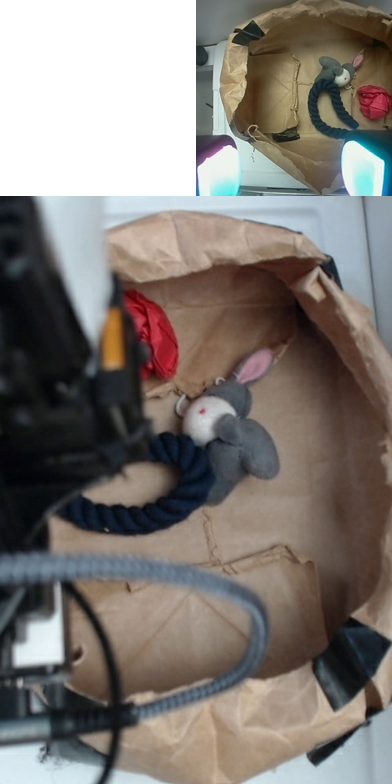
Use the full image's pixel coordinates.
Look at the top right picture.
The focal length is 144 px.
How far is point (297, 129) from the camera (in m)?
0.26
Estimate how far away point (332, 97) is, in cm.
24.3
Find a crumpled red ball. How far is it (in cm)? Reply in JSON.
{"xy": [375, 102], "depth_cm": 21.1}
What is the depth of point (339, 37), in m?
0.26
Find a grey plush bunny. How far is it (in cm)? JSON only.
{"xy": [337, 70], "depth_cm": 22.4}
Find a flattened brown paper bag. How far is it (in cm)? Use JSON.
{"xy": [270, 91], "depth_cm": 27.7}
